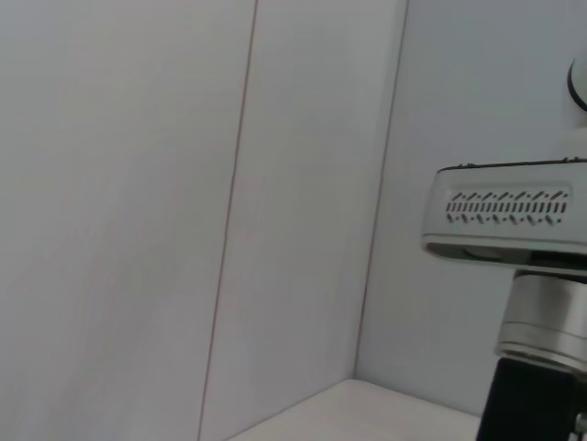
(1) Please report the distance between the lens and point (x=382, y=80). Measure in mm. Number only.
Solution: 753
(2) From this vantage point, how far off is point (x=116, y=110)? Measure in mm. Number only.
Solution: 364
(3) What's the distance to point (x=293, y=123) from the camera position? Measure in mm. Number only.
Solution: 570
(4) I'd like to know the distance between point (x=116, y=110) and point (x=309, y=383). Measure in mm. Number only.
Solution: 454
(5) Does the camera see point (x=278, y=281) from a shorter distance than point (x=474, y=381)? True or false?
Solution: true
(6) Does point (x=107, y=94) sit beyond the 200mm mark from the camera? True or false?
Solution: true
